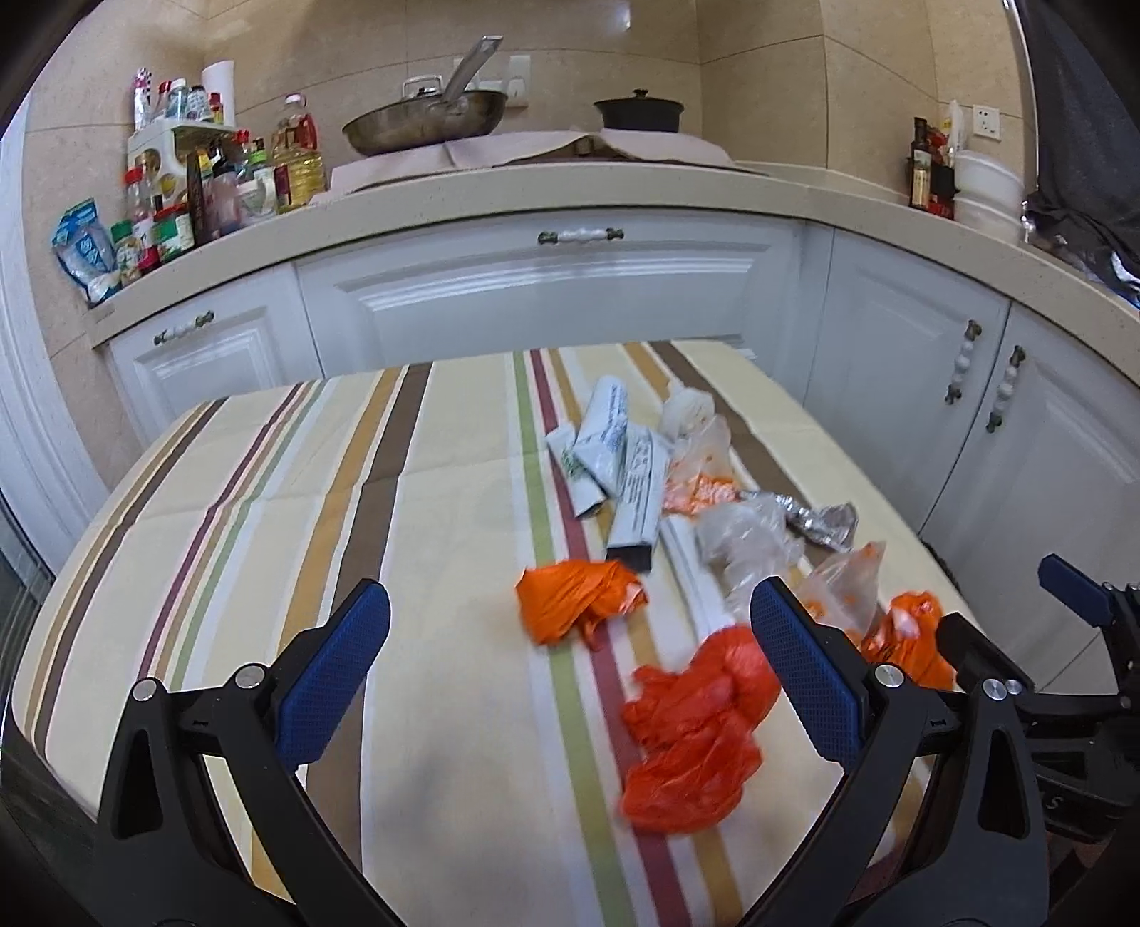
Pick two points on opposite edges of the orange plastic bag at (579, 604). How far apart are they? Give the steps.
Actual span ≈ 5.5 cm
Edges: (519, 602), (639, 606)
Apparent span = √((639 − 519)² + (606 − 602)²) = 120 px
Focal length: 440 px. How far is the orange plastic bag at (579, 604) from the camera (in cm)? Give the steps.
Depth = focal length × actual span / apparent span = 440 × 5.5 / 120 = 20.2 cm
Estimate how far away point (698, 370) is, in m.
0.448
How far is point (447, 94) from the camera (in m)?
0.477
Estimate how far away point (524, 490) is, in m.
0.303
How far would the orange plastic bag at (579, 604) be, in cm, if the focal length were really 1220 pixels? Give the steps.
Depth = focal length × actual span / apparent span = 1220 × 5.5 / 120 = 55.9 cm
